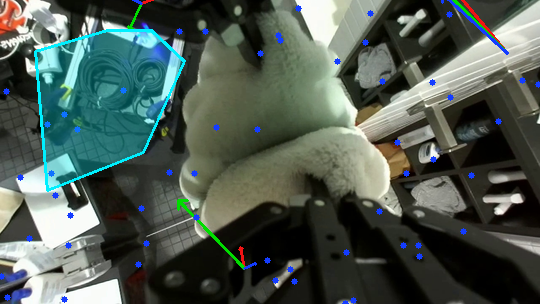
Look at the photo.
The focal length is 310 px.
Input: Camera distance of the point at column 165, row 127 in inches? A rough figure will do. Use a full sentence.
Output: Seen from the camera, the point at column 165, row 127 lies at a depth of 37 inches.
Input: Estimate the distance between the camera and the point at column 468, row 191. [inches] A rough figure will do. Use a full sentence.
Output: From the viewpoint of this photo, the point at column 468, row 191 is 44 inches away.
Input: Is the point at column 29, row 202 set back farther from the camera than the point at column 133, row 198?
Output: Nope
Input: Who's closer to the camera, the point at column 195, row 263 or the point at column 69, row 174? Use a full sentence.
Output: Depth-wise, of the point at column 195, row 263 and the point at column 69, row 174, the nearer is the point at column 195, row 263.
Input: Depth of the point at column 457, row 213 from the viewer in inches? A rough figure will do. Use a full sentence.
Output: From the lens, the point at column 457, row 213 is about 49 inches away.
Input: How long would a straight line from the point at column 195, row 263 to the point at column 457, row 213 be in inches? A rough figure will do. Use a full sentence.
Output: A string stretched from the point at column 195, row 263 to the point at column 457, row 213 would measure 56 inches.
